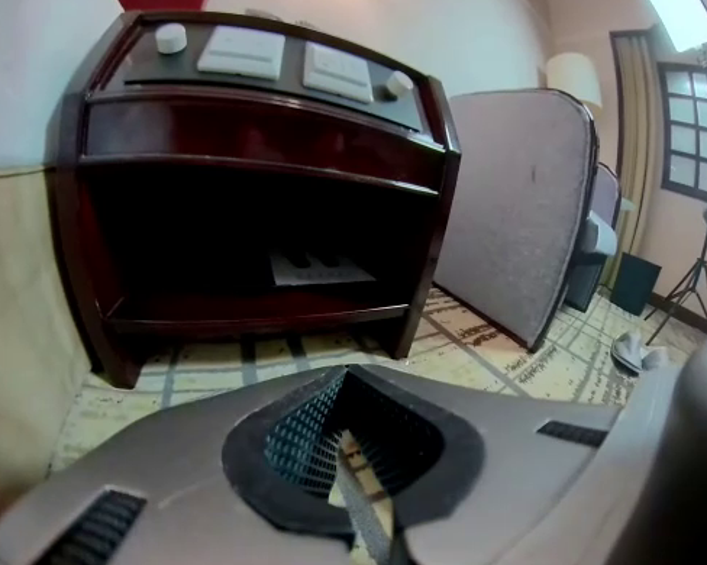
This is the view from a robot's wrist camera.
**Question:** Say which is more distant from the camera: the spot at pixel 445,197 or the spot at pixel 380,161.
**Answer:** spot at pixel 445,197

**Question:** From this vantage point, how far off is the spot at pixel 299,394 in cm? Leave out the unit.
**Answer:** 8.5

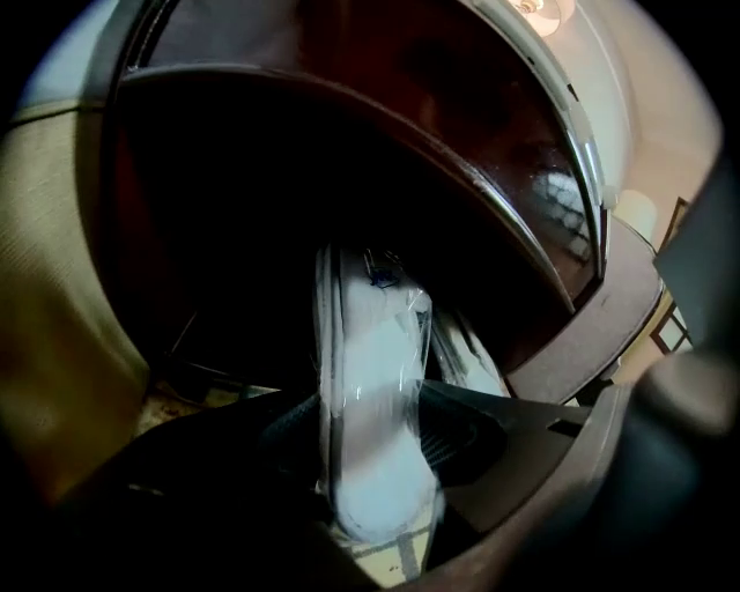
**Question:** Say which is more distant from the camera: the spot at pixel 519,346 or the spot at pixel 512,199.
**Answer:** spot at pixel 519,346

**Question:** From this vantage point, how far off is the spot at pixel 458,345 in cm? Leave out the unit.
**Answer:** 17.3

